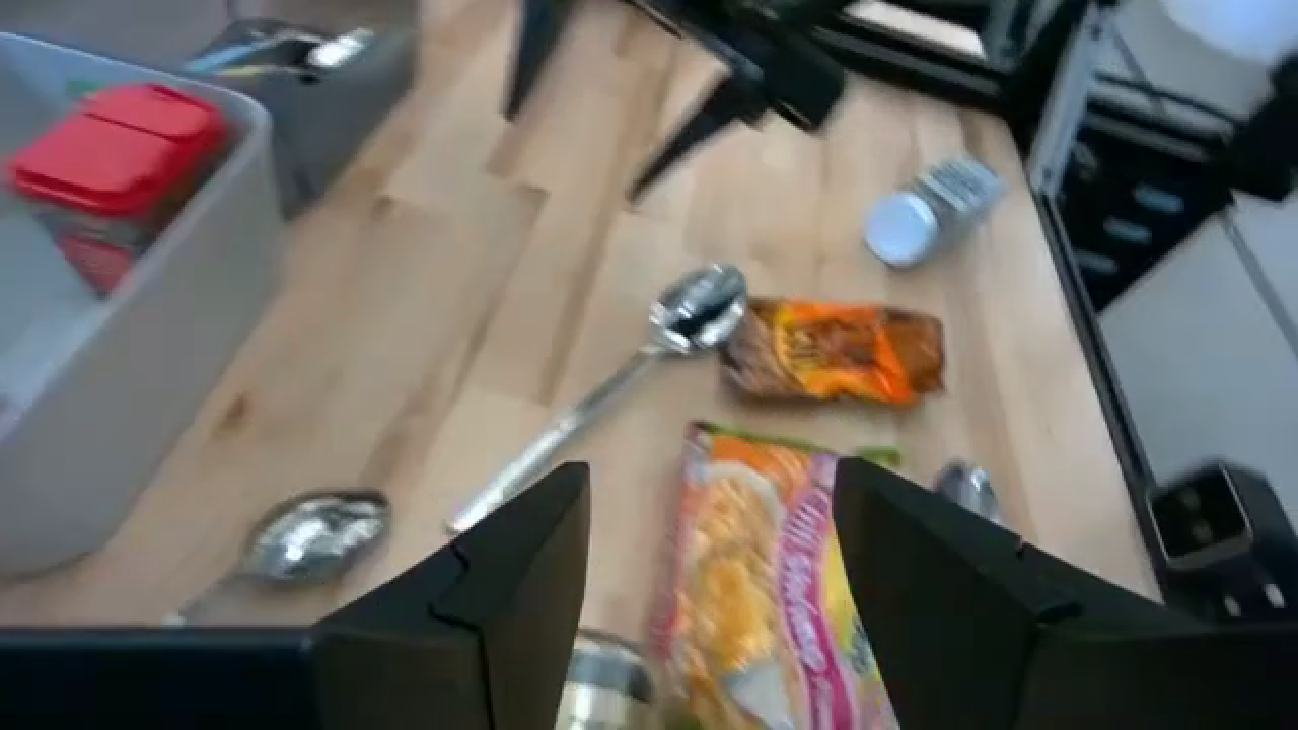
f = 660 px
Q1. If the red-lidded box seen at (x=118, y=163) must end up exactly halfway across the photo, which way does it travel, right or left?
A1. Right

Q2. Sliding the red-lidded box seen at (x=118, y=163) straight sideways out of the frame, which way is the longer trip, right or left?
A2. Right

